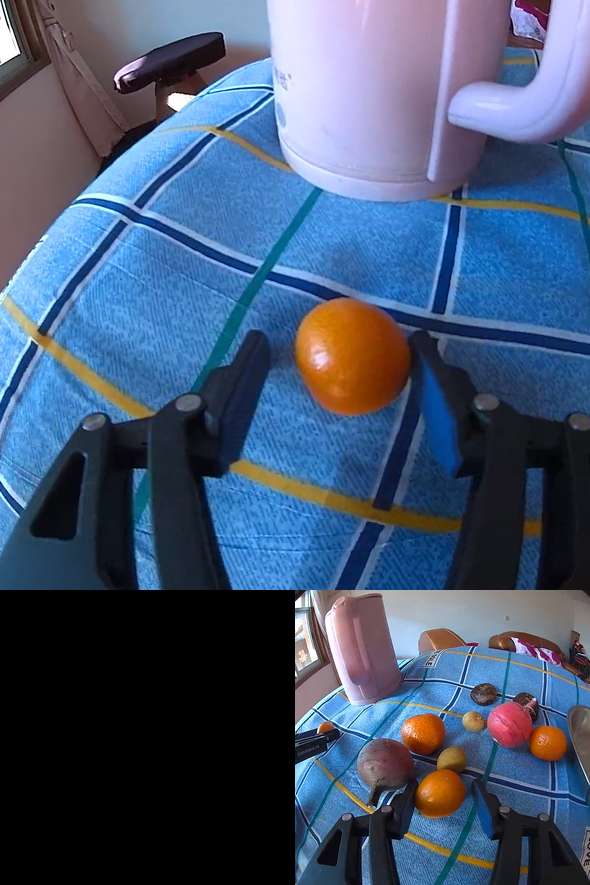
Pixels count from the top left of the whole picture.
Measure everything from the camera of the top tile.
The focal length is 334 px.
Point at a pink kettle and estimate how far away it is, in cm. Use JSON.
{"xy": [390, 41], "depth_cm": 11.3}
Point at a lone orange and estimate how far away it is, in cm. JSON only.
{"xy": [353, 355], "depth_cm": 9.5}
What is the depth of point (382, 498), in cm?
8.6
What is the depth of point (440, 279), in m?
0.144
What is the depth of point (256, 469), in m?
0.094
